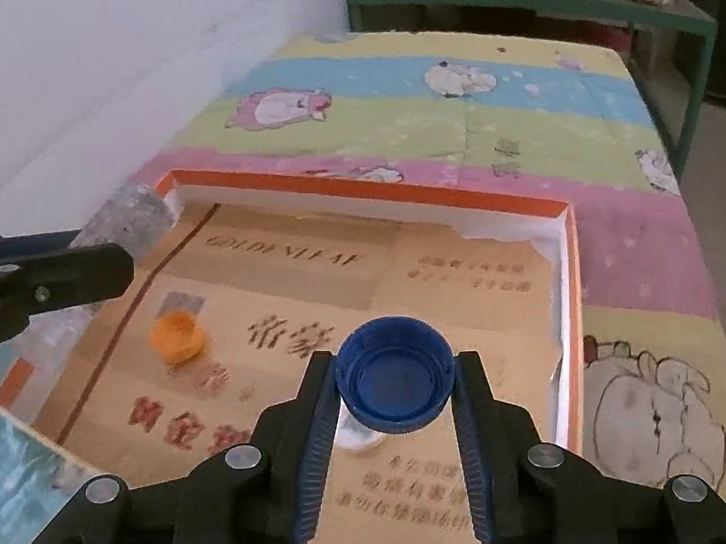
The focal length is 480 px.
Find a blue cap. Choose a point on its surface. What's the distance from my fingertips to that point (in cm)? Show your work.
Where the fingertips would meet: at (401, 374), depth: about 12.9 cm
Blue cap: at (392, 366), depth: about 11.7 cm
Ahead = object depth - fingertip depth = 11.7 - 12.9 = -1.2 cm
Right of the fingertips: about -0.2 cm
Down from the fingertips: about -0.5 cm
Total distance = sqrt(ahead^2 + right^2 + down^2) = sqrt((-1.2)^2 + (-0.2)^2 + (-0.5)^2) = 1.3 cm
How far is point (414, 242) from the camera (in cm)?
31.0
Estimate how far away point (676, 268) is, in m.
0.281
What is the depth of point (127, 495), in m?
0.061
